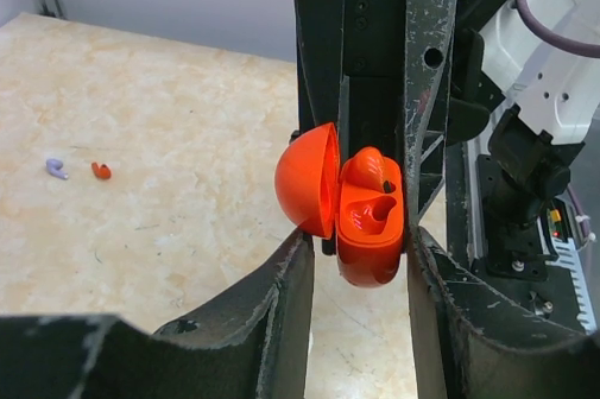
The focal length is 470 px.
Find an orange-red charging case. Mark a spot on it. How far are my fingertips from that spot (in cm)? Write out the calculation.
Where the fingertips would meet: pixel (361, 238), depth ≈ 14.9 cm
Orange-red charging case: pixel (354, 202), depth ≈ 14.2 cm
Ahead = object depth - fingertip depth = 14.2 - 14.9 = -0.7 cm
Right of the fingertips ≈ -0.2 cm
Down from the fingertips ≈ -1.2 cm
Total distance = √(ahead² + right² + down²) = √((-0.7)² + (-0.2)² + (-1.2)²) = 1.4 cm
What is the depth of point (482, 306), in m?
0.084
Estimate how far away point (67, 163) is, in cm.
54.3
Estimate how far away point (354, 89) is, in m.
0.211
